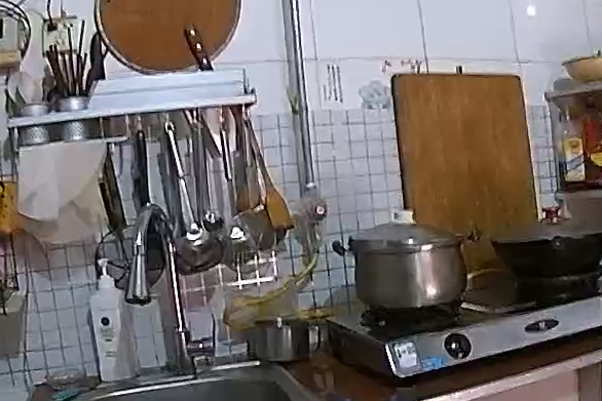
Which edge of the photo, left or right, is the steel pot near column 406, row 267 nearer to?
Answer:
Right.
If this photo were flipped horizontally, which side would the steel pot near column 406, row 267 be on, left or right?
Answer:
Left.
